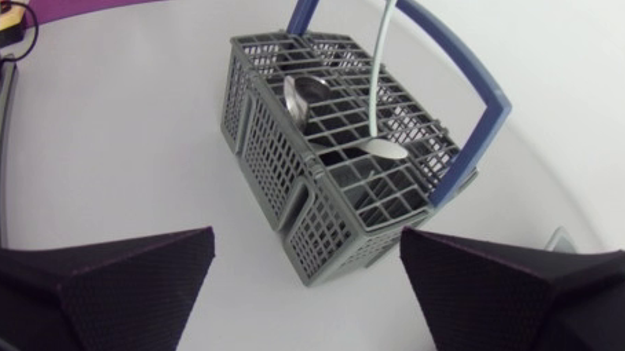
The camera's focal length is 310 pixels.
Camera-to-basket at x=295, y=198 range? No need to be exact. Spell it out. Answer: twenty-four centimetres
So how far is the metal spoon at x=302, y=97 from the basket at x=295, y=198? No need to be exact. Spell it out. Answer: eight centimetres
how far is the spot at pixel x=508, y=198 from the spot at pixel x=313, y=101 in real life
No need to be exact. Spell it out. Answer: forty-one centimetres
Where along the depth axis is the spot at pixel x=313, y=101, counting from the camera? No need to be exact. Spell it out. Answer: twenty-three centimetres
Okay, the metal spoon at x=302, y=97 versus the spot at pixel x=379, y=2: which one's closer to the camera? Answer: the metal spoon at x=302, y=97
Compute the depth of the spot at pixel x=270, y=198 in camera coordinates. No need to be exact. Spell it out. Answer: twenty-eight centimetres
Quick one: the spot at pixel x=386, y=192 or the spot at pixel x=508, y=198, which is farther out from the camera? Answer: the spot at pixel x=508, y=198
